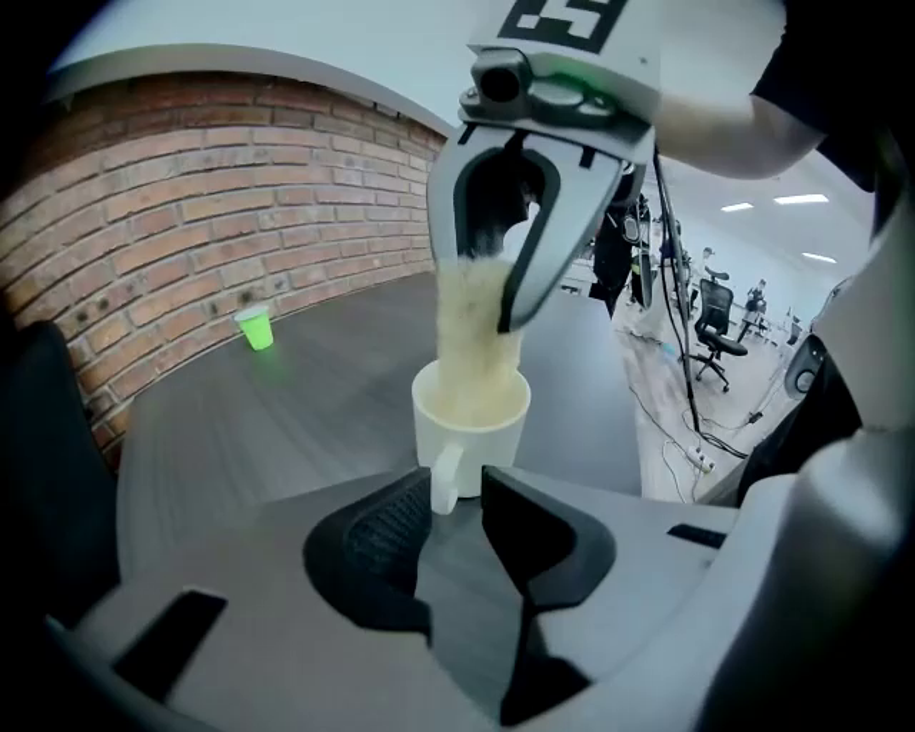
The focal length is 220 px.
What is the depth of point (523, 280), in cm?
10.1
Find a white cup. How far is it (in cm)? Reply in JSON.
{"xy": [455, 451], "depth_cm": 14.1}
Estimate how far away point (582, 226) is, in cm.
8.5
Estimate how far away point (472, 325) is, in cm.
11.2
